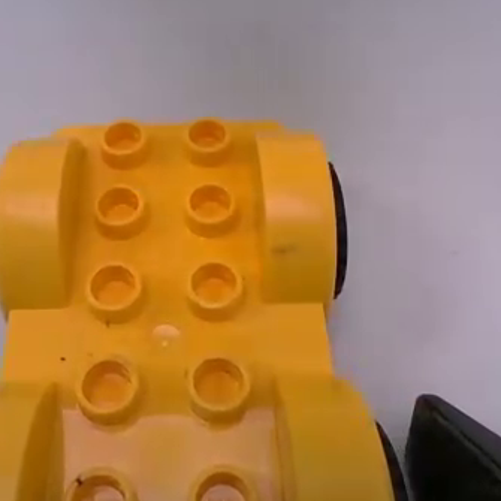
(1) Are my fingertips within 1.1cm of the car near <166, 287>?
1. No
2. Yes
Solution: 1
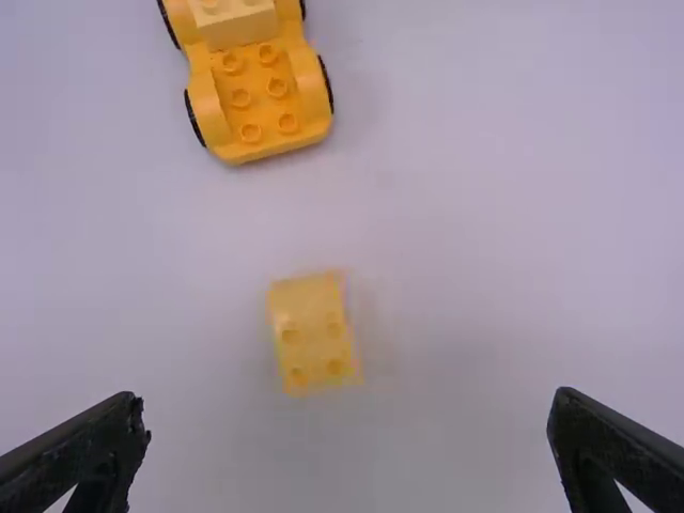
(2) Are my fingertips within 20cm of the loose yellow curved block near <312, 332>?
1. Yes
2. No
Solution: 1
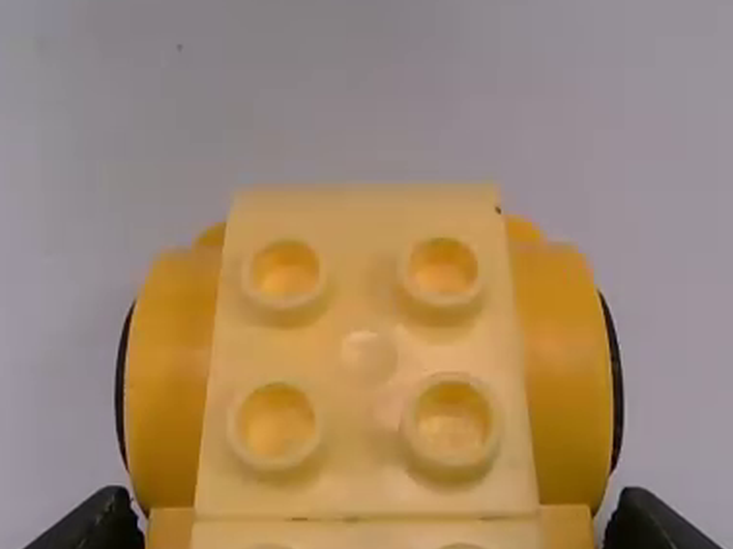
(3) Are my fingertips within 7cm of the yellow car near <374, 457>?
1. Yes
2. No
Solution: 1
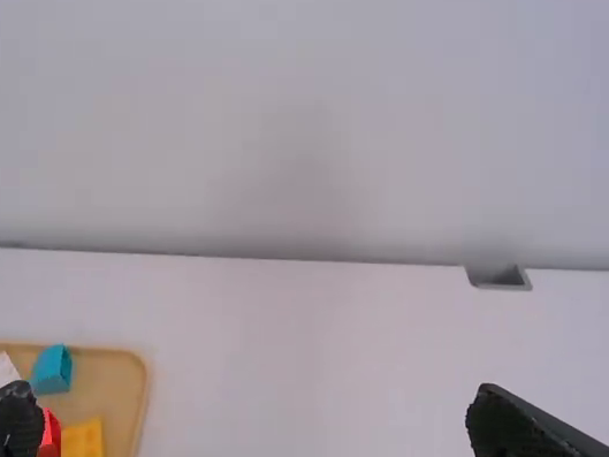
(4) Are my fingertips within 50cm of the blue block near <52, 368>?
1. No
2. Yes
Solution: 2
